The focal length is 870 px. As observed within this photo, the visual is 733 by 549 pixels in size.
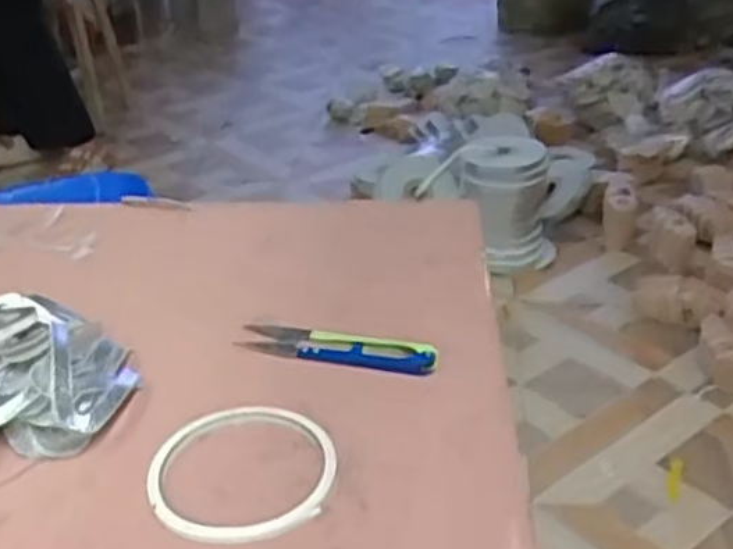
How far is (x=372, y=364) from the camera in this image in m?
0.496

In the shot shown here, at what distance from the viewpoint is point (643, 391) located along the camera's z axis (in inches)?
65.40

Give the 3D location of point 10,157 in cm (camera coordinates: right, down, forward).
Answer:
(-101.4, -33.3, 245.6)

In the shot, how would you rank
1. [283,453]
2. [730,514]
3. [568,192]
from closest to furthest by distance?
1. [283,453]
2. [730,514]
3. [568,192]

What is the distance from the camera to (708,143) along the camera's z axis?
8.370 ft

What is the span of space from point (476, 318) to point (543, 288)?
1.460m

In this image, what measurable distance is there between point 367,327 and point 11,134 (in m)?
2.201

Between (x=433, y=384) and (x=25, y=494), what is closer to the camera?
(x=25, y=494)

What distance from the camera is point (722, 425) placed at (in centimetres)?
155.1

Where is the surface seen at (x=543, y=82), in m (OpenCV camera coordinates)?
(0.583, -0.633, 2.872)

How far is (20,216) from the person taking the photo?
2.189 feet

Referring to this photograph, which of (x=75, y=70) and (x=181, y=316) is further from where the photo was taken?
(x=75, y=70)

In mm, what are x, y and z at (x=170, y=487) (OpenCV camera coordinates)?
(-92, 100, 408)

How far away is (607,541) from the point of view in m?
1.291

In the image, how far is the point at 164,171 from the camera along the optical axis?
2.346 m

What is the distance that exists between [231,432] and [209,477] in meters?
0.030

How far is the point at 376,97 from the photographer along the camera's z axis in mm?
2838

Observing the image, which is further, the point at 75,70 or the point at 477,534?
the point at 75,70

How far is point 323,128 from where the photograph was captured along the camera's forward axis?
2.729 meters

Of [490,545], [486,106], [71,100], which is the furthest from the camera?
[486,106]

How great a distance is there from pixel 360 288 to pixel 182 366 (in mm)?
123

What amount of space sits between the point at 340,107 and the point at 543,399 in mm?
1498

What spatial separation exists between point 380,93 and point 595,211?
3.227 ft
